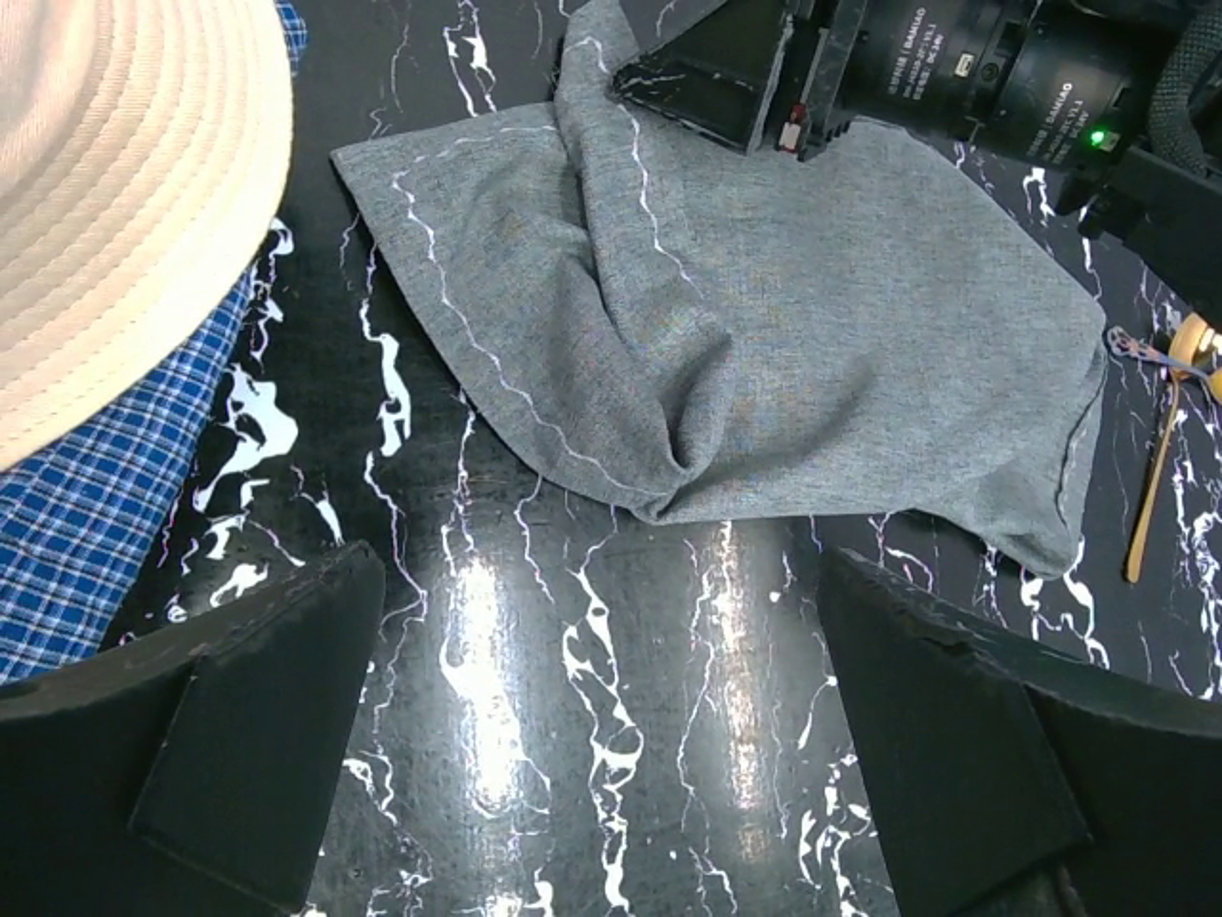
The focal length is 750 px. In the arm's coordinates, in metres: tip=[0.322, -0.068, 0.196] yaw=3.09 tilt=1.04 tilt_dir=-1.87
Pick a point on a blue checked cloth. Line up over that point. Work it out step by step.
Blue checked cloth: at (86, 505)
Spot straight below the gripper: (439, 559)
Gap right in the image: about -0.106 m
Gap up in the image: about 0.012 m
Image right, in the arm's axes = (cos(yaw), sin(yaw)) = (cos(3.09), sin(3.09)) = (-0.999, 0.052)
Image up, in the arm's axes = (-sin(yaw), cos(yaw)) = (-0.052, -0.999)
Move = gap right * image right + gap up * image up = -0.106 * (-0.999, 0.052) + 0.012 * (-0.052, -0.999) = (0.105, -0.018) m
New position = tip + move = (0.322, -0.068) + (0.105, -0.018) = (0.427, -0.086) m
Distance to move = sqrt(0.105^2 + (-0.018)^2) = 0.107 m
Already lined up (within 0.02 m)? 0.107 >= 0.02, so no
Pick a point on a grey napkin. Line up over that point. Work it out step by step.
Grey napkin: at (697, 329)
Spot straight below the gripper: (439, 559)
Gap right in the image: about 0.120 m
Gap up in the image: about 0.114 m
Image right, in the arm's axes = (cos(yaw), sin(yaw)) = (cos(3.09), sin(3.09)) = (-0.999, 0.052)
Image up, in the arm's axes = (-sin(yaw), cos(yaw)) = (-0.052, -0.999)
Move = gap right * image right + gap up * image up = 0.120 * (-0.999, 0.052) + 0.114 * (-0.052, -0.999) = (-0.126, -0.108) m
New position = tip + move = (0.322, -0.068) + (-0.126, -0.108) = (0.196, -0.176) m
Distance to move = sqrt((-0.126)^2 + (-0.108)^2) = 0.166 m
Already lined up (within 0.02 m)? 0.166 >= 0.02, so no
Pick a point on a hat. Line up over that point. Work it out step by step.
Hat: at (146, 109)
Spot straight below the gripper: (439, 559)
Gap right in the image: about -0.095 m
Gap up in the image: about 0.102 m
Image right, in the arm's axes = (cos(yaw), sin(yaw)) = (cos(3.09), sin(3.09)) = (-0.999, 0.052)
Image up, in the arm's axes = (-sin(yaw), cos(yaw)) = (-0.052, -0.999)
Move = gap right * image right + gap up * image up = -0.095 * (-0.999, 0.052) + 0.102 * (-0.052, -0.999) = (0.090, -0.107) m
New position = tip + move = (0.322, -0.068) + (0.090, -0.107) = (0.412, -0.175) m
Distance to move = sqrt(0.090^2 + (-0.107)^2) = 0.140 m
Already lined up (within 0.02 m)? 0.140 >= 0.02, so no
